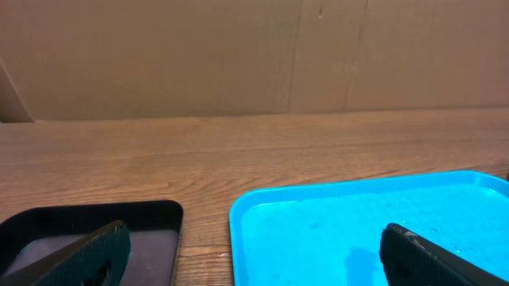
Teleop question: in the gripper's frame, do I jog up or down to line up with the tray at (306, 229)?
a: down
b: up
a
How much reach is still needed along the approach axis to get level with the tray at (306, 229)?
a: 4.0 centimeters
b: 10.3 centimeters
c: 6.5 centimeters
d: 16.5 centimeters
d
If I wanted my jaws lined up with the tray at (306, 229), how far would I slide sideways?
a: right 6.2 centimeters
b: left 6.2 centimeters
a
